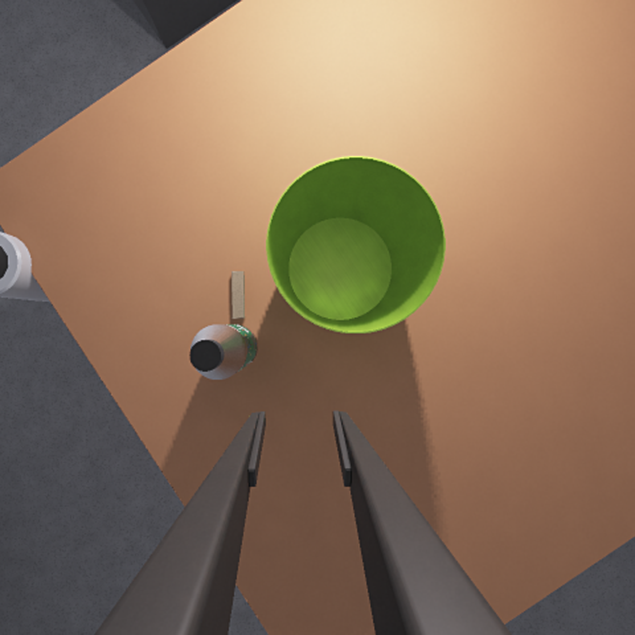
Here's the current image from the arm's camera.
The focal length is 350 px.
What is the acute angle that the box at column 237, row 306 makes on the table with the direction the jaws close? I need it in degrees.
89
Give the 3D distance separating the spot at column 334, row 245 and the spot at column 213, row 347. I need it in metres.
0.235
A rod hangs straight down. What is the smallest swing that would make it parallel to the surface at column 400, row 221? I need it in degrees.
7
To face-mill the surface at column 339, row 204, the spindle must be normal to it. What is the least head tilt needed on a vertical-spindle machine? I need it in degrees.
81
